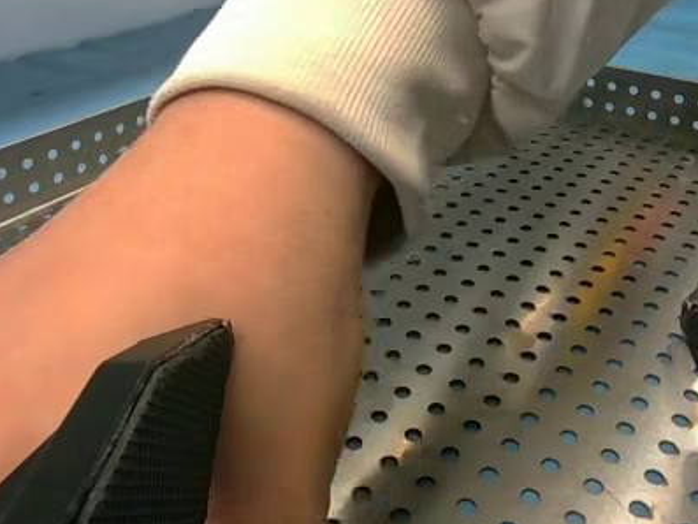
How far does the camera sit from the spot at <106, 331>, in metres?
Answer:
Close to 0.11 metres.
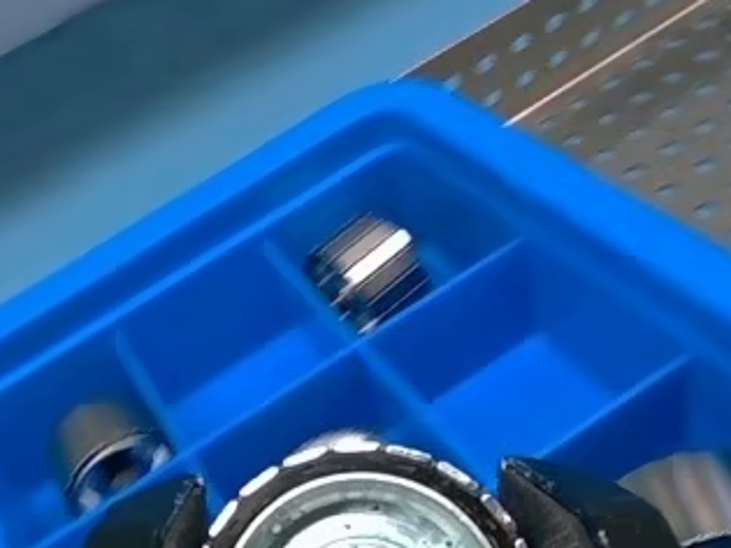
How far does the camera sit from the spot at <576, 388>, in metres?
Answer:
Close to 0.23 metres.
